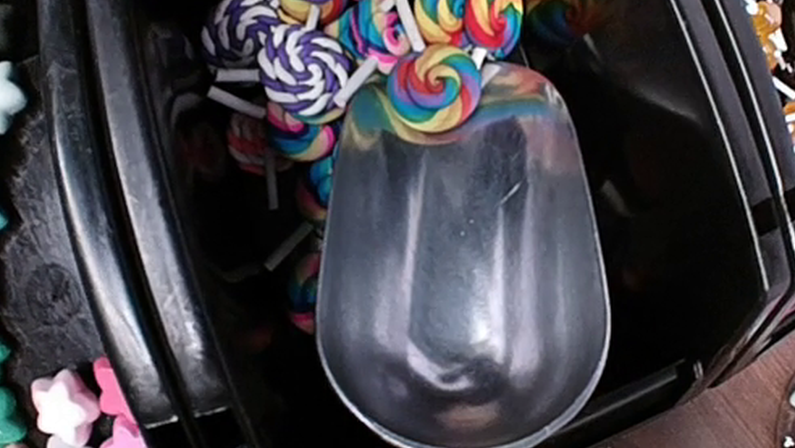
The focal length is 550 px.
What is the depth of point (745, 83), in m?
0.11
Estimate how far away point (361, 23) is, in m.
0.14
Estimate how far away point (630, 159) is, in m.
0.14
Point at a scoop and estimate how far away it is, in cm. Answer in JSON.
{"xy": [466, 317], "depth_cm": 11.3}
